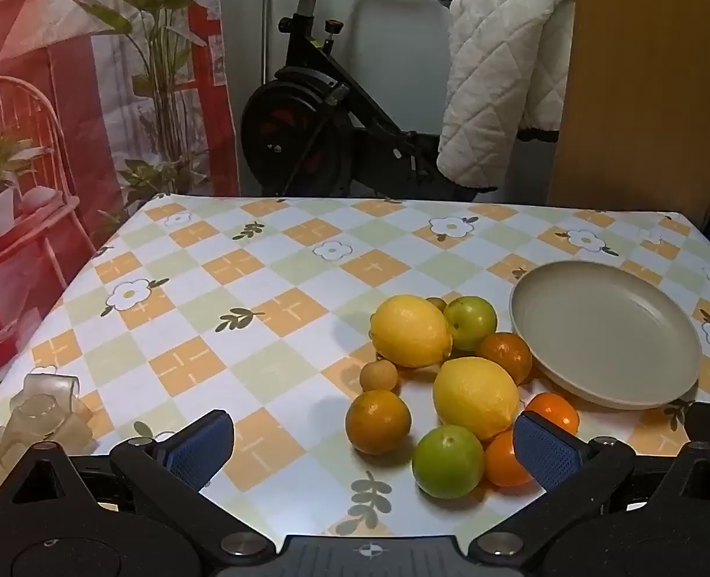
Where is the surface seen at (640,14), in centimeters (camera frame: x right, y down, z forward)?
(44.6, -44.7, 48.3)

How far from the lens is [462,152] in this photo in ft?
2.952

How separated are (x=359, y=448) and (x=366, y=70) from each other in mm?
1448

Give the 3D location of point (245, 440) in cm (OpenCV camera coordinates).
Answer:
(-8.0, 10.9, 29.7)

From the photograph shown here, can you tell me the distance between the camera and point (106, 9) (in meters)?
0.693

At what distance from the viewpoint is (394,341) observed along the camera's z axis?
0.326 metres

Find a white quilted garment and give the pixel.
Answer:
(505, 80)

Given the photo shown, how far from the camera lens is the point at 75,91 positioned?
0.724 metres

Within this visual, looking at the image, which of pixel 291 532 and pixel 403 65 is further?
pixel 403 65

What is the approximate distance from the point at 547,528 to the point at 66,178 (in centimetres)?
102.4

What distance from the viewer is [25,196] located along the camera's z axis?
2.315 ft

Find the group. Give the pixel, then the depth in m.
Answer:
[378,422], 0.265 m

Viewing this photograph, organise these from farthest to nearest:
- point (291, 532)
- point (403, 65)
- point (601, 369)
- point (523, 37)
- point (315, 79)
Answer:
1. point (403, 65)
2. point (315, 79)
3. point (523, 37)
4. point (601, 369)
5. point (291, 532)

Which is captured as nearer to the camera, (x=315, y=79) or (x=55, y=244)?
(x=55, y=244)

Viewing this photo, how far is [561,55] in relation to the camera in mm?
746

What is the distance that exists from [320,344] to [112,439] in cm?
19.6

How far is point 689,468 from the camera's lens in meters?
0.064

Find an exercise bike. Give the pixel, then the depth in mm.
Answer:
(323, 110), 1233 mm

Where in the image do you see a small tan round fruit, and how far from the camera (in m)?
(378, 376), 0.318 m

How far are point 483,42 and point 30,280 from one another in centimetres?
108.8

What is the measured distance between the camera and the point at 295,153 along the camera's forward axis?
1.381 m
